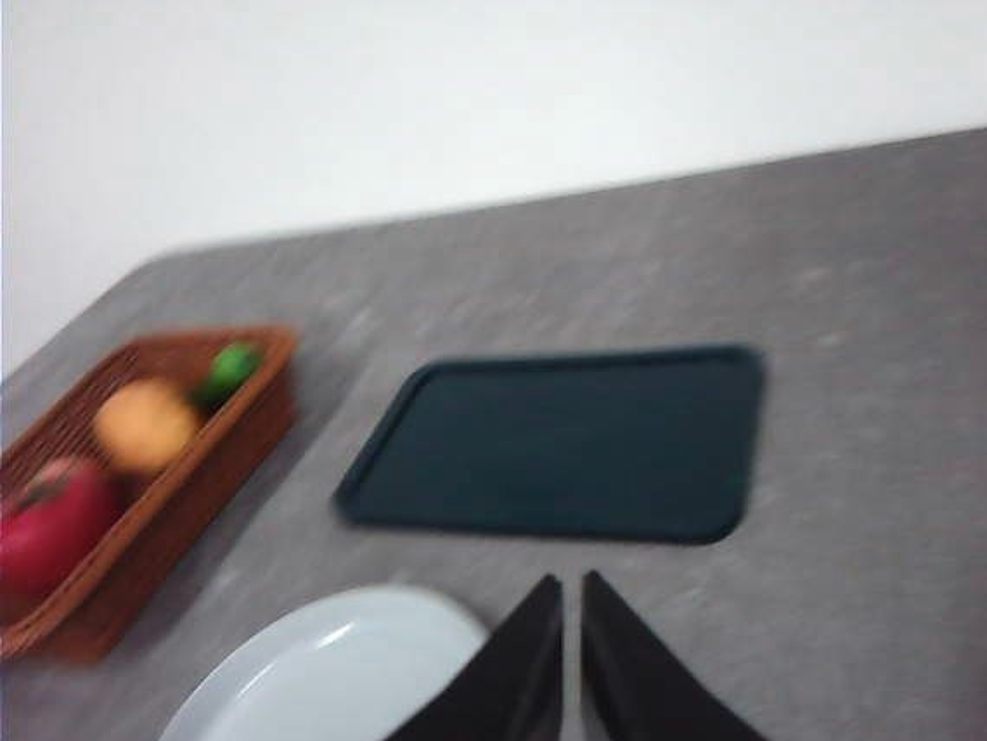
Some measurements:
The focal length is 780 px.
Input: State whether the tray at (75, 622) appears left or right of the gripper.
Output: left
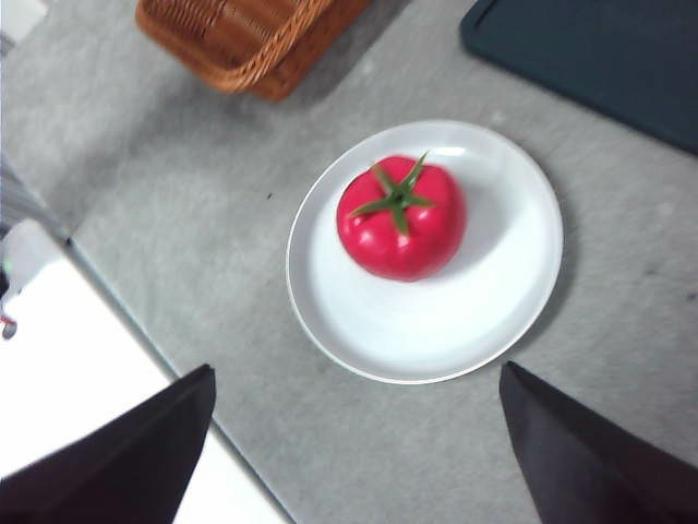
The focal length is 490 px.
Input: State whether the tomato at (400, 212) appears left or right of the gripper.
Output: right
